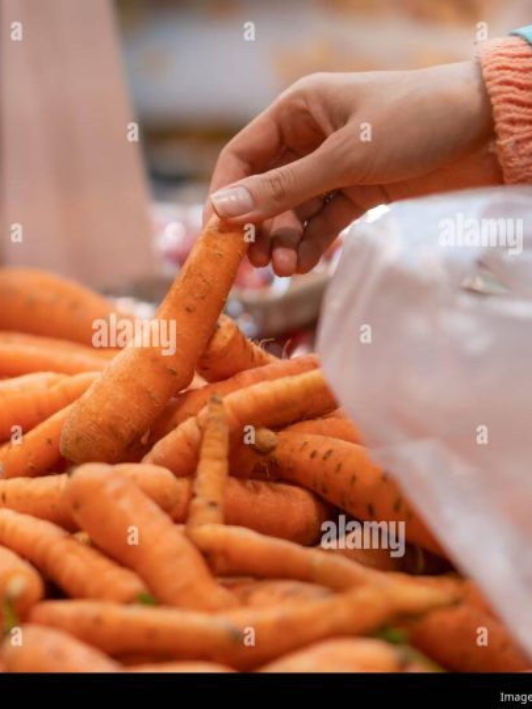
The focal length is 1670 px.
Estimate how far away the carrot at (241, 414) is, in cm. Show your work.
Edges: (145, 463), (326, 382)
True size: about 9.0 cm
Size in the image = sqrt((326 - 145)^2 + (463 - 382)^2) = 198 px
Distance from the camera = focal length * true size / size in the image = 1670 * 9.0 / 198 = 75.9 cm
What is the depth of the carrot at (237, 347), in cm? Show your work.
Edges: (221, 315), (274, 360)
True size: about 3.4 cm
Size in the image = sqrt((274 - 221)^2 + (360 - 315)^2) = 70 px
Distance from the camera = focal length * true size / size in the image = 1670 * 3.4 / 70 = 81.1 cm
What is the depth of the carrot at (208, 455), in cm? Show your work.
Edges: (216, 397), (203, 525)
True size: about 5.6 cm
Size in the image = sqrt((216 - 203)^2 + (525 - 397)^2) = 129 px
Distance from the camera = focal length * true size / size in the image = 1670 * 5.6 / 129 = 72.5 cm
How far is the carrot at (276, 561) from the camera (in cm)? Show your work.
Edges: (194, 545), (385, 573)
True size: about 7.9 cm
Size in the image = sqrt((385 - 194)^2 + (573 - 545)^2) = 193 px
Distance from the camera = focal length * true size / size in the image = 1670 * 7.9 / 193 = 68.4 cm
